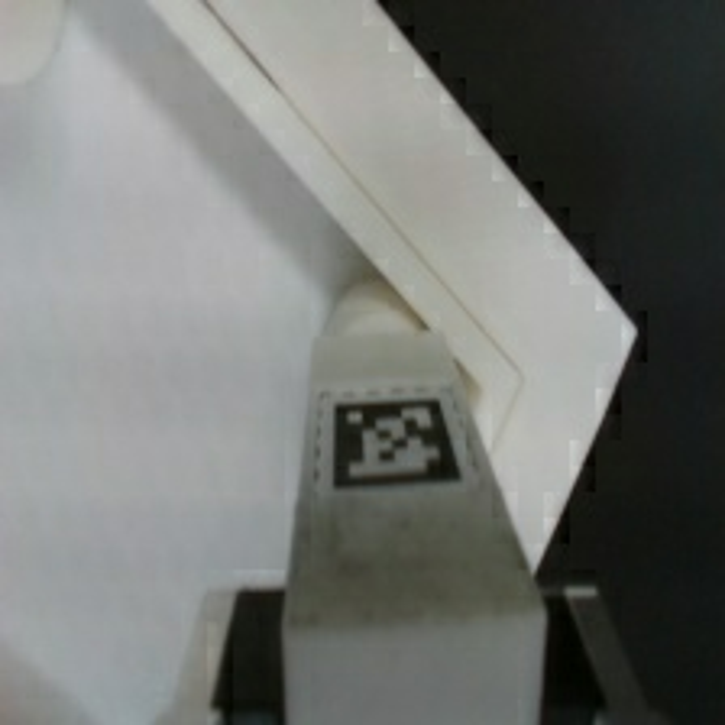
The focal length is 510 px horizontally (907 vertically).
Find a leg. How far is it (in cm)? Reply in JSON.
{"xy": [396, 454], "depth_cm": 8.0}
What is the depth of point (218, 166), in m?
0.140
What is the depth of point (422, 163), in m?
0.118
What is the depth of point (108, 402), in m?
0.149
